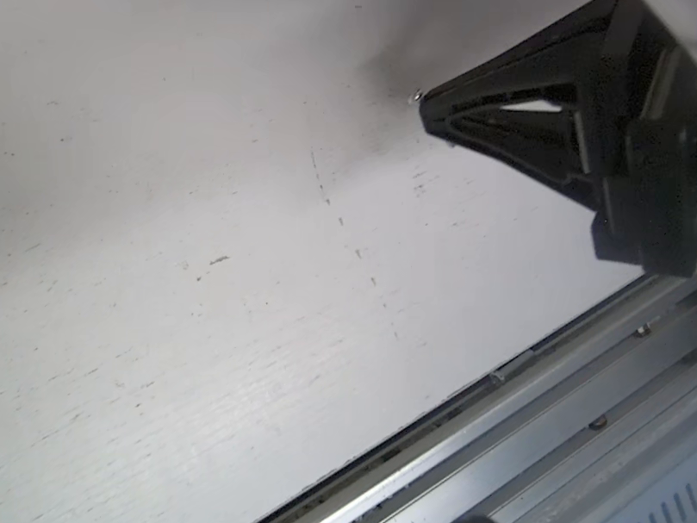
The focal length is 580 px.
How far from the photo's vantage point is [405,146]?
0.338 meters

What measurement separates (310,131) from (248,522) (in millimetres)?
186

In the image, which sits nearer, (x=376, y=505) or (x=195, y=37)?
(x=195, y=37)

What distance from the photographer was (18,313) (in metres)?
0.232

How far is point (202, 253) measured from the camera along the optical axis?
10.91 inches

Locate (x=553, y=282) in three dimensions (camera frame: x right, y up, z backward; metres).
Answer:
(0.111, -0.009, -0.389)

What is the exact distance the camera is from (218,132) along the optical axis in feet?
0.924

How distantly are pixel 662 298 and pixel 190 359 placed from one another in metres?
0.303

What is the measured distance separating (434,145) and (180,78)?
14.9cm

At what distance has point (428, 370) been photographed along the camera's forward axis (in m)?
0.344

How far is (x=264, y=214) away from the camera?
0.295 meters

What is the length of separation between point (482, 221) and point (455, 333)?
0.202 feet

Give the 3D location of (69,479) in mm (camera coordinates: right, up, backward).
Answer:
(-125, -93, -244)

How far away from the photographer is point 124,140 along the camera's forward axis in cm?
25.7

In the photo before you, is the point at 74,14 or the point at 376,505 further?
the point at 376,505

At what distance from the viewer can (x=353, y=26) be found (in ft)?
1.057

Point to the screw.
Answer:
[417,98]

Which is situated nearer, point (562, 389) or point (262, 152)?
point (262, 152)
